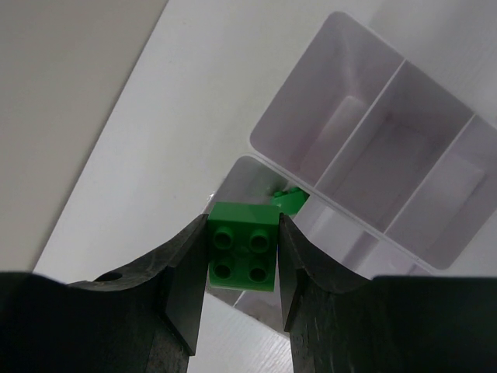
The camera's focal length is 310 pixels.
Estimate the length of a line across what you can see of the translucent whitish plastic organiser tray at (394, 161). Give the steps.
Real size ≈ 16.2 cm
Edges: (280, 89), (472, 238)
Apparent size = √((472 − 280)² + (238 − 89)²) = 243 px
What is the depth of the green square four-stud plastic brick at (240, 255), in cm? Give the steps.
Real size ≈ 3.8 cm
Edges: (238, 288), (244, 204)
Apparent size = √((244 − 238)² + (288 − 204)²) = 84 px
Depth = focal length × real size ÷ apparent size = 310 × 3.8 ÷ 84 = 14.0 cm
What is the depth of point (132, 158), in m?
0.384
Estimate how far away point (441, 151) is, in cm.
25.6
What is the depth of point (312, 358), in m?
0.069
